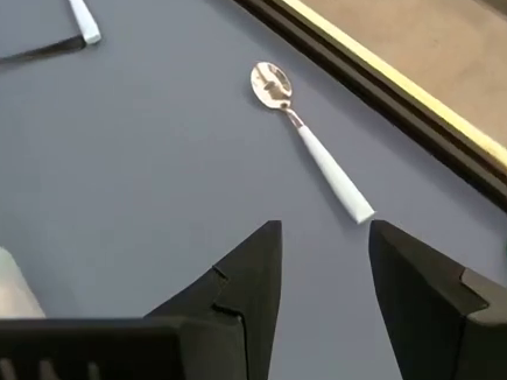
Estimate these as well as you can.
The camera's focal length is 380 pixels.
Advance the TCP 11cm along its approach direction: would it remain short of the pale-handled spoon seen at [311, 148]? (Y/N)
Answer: Y
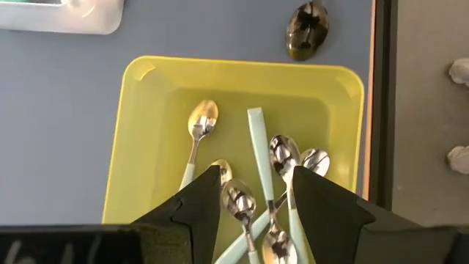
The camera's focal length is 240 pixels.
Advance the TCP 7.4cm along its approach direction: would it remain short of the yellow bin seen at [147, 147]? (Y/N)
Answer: Y
